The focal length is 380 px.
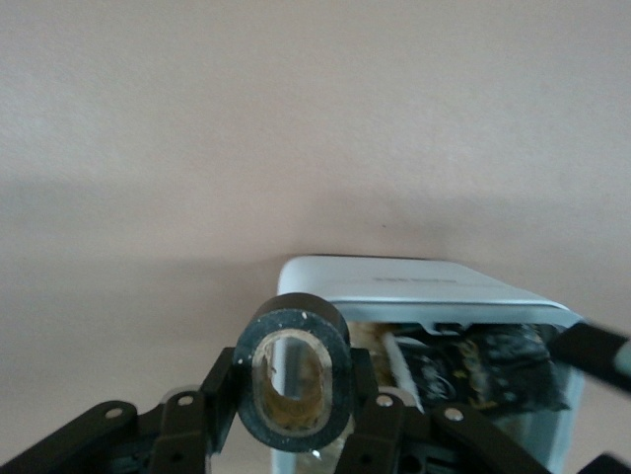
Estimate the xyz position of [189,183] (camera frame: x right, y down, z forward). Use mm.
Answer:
(-86, -39, 256)

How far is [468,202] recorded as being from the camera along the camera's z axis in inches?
11.25

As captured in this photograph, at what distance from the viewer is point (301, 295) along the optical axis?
0.150 metres

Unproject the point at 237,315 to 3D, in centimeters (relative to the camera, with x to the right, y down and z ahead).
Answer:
(-5.9, 5.4, 27.7)

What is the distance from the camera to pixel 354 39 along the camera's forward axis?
0.253 m

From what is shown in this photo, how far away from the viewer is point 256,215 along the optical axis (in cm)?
26.6

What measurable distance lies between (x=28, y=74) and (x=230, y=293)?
0.606ft

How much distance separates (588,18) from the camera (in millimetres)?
273

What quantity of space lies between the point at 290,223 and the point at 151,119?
11.3cm

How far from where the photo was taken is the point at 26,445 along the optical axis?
0.895 ft

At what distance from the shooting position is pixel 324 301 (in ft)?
0.490

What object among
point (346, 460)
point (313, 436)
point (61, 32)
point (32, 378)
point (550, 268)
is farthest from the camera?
point (550, 268)

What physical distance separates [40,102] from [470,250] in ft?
1.015

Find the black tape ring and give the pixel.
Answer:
(258, 327)

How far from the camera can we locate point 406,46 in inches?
10.20

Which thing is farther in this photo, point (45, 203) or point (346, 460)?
point (45, 203)

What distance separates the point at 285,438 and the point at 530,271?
25.1cm

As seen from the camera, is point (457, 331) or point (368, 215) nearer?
point (457, 331)
